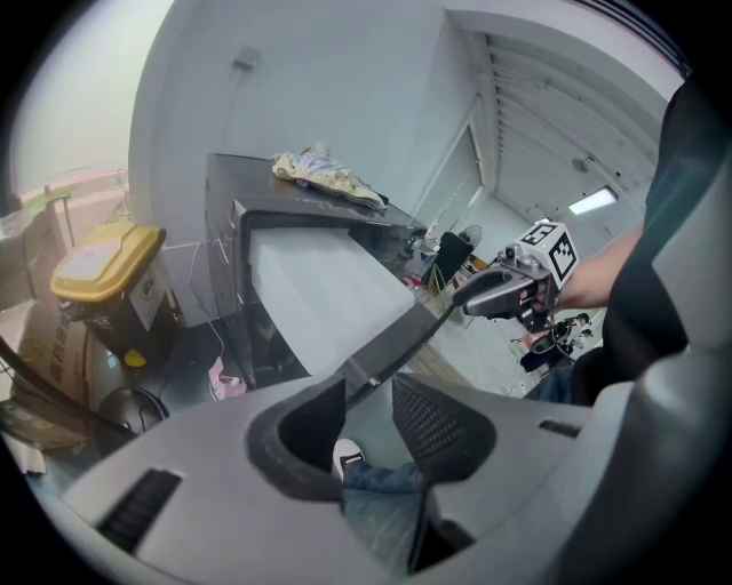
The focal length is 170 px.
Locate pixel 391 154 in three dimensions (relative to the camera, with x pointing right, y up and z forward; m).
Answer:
(0.190, 1.066, 1.124)

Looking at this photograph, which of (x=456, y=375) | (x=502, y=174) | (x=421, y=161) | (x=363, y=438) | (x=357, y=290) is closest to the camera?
(x=357, y=290)

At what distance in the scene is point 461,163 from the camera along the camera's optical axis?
2357 mm

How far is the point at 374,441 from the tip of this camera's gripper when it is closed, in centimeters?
89.6

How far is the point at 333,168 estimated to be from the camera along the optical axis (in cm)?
36.5

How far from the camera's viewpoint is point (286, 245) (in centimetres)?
20.1

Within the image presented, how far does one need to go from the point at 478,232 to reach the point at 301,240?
404.6cm

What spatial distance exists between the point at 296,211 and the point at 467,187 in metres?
4.60

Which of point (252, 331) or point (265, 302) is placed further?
point (252, 331)

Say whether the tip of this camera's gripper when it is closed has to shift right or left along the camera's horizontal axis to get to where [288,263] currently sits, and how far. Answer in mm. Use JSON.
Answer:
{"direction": "left", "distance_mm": 98}

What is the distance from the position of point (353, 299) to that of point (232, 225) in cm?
17.6

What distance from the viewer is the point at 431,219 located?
3.29 meters

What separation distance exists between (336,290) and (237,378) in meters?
0.62

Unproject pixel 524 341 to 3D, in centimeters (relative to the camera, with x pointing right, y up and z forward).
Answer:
(409.0, -129.0, 347.5)

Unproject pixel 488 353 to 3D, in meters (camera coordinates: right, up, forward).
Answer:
(2.095, -1.071, 2.515)

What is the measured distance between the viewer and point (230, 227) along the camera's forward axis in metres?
0.18

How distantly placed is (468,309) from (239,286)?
0.32 metres

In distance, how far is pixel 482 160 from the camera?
2.59 metres

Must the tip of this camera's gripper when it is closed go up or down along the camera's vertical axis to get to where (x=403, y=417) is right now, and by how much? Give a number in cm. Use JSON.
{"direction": "down", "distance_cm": 1.9}

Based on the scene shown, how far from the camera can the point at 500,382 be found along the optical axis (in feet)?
7.13

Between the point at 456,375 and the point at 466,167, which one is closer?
the point at 456,375

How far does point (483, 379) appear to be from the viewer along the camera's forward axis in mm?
2042

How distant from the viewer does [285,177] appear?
299mm

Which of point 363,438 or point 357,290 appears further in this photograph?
point 363,438

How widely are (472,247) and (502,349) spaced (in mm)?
2161

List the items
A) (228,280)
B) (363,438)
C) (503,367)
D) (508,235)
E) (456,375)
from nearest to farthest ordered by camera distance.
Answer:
(228,280) → (363,438) → (456,375) → (503,367) → (508,235)

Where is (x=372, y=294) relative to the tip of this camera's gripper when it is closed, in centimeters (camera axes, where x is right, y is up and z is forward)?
(-0.1, 5.0, 11.5)
